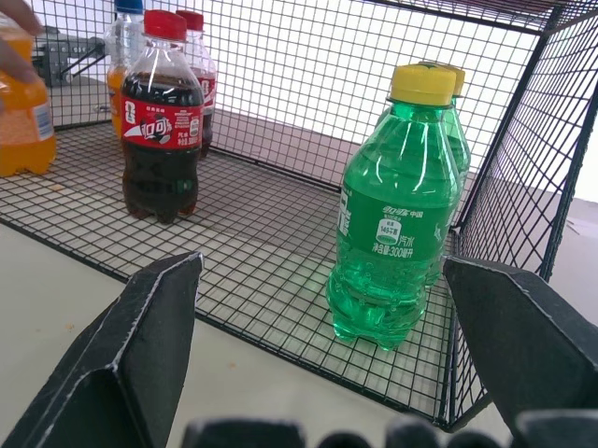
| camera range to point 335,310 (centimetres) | 22.6 |
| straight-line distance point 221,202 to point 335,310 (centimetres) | 18.1 |
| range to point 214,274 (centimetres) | 26.1 |
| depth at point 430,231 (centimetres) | 19.3 |
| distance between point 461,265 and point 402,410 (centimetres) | 12.7 |
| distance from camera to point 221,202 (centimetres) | 36.0 |
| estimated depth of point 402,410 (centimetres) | 19.1 |
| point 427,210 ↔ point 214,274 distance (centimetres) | 15.1 |
